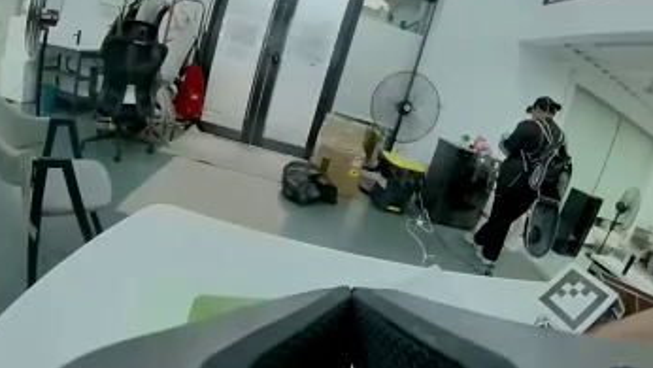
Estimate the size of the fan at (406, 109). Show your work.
True size ≈ 77.8 cm
Edges: (394, 73), (416, 139)
Size in pixels = sqrt((416 - 394)^2 + (139 - 73)^2) = 70 px
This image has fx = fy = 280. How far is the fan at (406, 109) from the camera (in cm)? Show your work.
Distance = focal length * true size / size in pixels = 280 * 77.8 / 70 = 311.2 cm
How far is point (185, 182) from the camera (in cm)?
207.4
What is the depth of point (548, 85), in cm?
339.9
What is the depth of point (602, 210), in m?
4.11
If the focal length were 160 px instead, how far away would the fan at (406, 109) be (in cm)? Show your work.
Distance = focal length * true size / size in pixels = 160 * 77.8 / 70 = 177.8 cm
